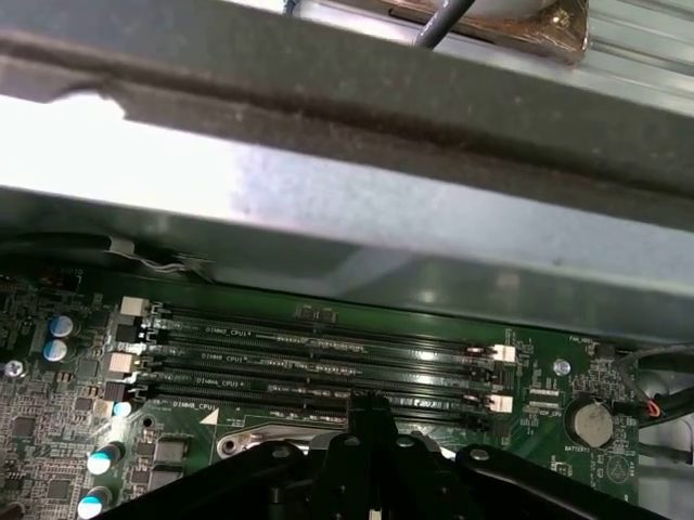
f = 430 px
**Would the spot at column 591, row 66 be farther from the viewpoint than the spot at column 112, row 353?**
Yep

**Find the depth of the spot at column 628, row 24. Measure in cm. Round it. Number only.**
27

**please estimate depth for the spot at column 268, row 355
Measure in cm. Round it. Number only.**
18

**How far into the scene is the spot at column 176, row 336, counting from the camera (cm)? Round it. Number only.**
17

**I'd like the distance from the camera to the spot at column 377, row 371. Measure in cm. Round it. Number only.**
19

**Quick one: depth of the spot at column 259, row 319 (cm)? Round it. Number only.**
18

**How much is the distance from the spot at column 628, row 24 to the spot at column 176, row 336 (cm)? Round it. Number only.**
33

